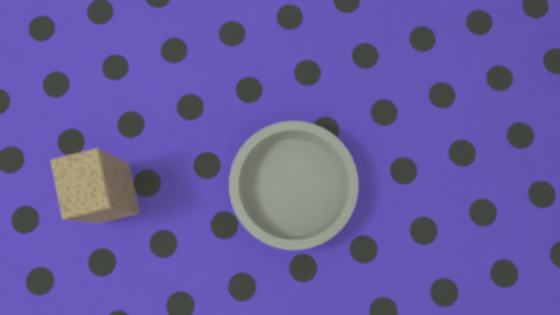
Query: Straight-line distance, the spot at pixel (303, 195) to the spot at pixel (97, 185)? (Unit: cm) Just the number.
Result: 11
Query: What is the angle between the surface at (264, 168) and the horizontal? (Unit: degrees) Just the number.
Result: 0
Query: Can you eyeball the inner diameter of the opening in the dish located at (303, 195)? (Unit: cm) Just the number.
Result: 6
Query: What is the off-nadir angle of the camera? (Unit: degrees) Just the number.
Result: 8
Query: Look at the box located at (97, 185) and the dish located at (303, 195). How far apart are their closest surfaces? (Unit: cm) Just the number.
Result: 5
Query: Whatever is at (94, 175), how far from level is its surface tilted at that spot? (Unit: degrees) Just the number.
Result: 0
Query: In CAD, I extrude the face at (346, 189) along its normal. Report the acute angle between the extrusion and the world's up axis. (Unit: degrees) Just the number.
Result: 80
